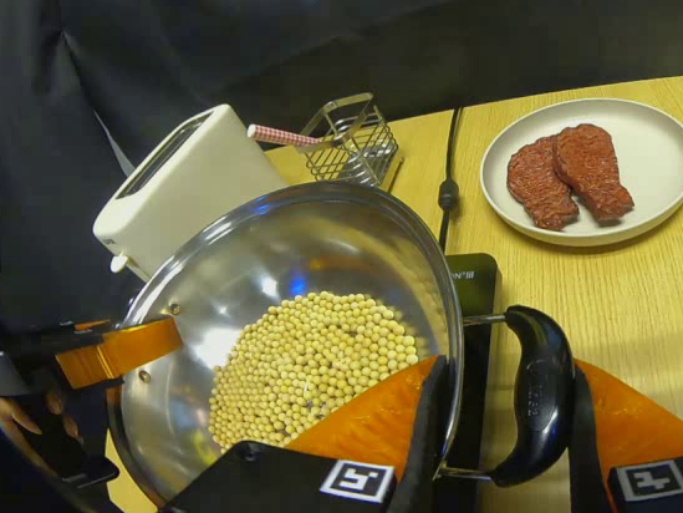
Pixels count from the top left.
1. Give the 3D distance separating the surface at (595, 76) and the surface at (411, 460).
approximately 56 cm
2. which one is more distant the surface at (391, 169) or the surface at (411, 460)
the surface at (391, 169)
3. Estimate the camera's range to the surface at (306, 147).
approximately 43 cm
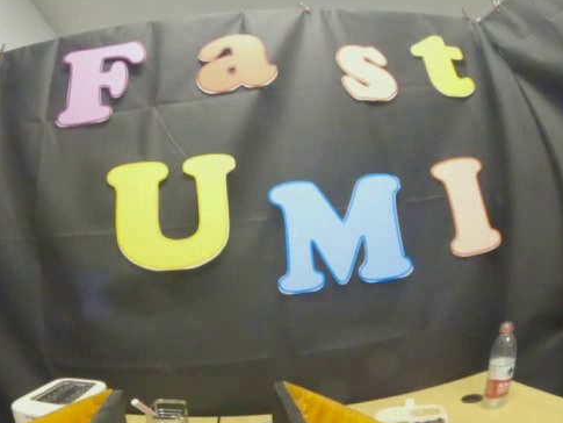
4. Give the 3D distance separating the white toaster at pixel (57, 395) and the surface at (463, 48).
approximately 180 cm
5. which one is more distant the white toaster at pixel (57, 395) or the surface at (178, 202)
the surface at (178, 202)
6. Estimate the camera's range to the surface at (207, 127).
approximately 103 cm
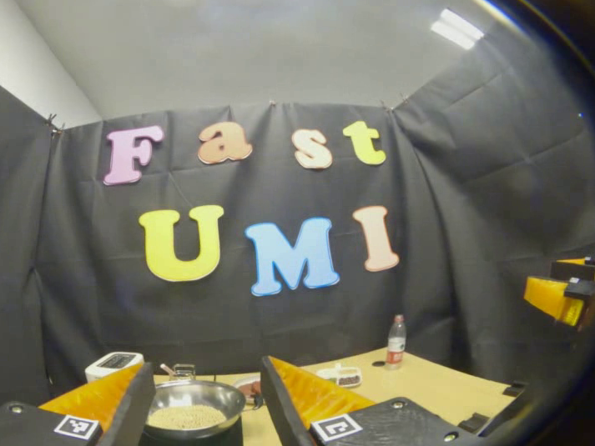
7. Give the 3D distance separating the surface at (89, 84) and the pot at pixel (194, 408).
approximately 300 cm
8. which one is more distant the pot at pixel (194, 408) or the surface at (154, 248)
the surface at (154, 248)
9. Estimate the camera's range to the surface at (385, 134).
approximately 150 cm
